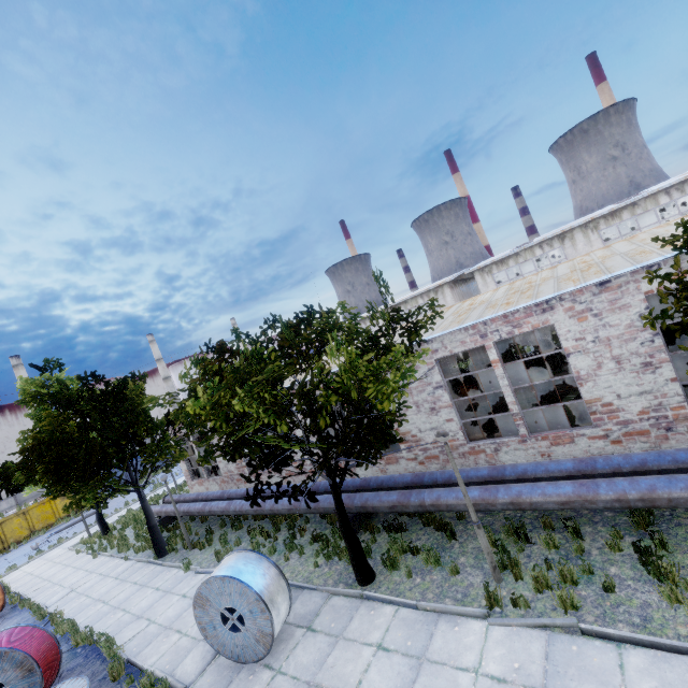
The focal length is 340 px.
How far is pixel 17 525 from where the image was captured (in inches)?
1185

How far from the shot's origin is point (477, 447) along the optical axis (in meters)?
11.6

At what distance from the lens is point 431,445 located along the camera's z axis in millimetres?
12555

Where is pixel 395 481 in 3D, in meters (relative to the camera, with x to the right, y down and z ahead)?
(1.63, 4.38, 11.00)

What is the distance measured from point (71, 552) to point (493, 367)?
27.1 metres

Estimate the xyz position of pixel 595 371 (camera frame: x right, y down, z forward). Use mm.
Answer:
(6841, 747, 9375)

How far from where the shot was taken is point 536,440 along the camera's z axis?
415 inches

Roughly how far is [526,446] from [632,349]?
13.1ft

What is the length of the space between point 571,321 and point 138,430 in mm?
15279

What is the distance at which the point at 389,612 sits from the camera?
7.57 meters

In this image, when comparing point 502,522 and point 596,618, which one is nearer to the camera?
point 596,618

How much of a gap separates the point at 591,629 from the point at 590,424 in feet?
21.6

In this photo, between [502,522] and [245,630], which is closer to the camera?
[245,630]

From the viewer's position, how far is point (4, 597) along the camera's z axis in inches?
619

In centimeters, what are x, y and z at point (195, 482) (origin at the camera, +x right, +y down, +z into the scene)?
(-975, 905, 2253)

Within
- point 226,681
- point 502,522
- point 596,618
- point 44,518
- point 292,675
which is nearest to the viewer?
point 596,618

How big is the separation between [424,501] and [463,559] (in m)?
1.55

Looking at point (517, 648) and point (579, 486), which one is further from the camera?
point (579, 486)

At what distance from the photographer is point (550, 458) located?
10438 mm

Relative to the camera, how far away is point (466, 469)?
386 inches

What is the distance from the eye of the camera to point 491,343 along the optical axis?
1068cm

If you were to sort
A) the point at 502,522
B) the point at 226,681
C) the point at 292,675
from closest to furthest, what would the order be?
the point at 292,675
the point at 226,681
the point at 502,522

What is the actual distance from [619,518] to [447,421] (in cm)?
515
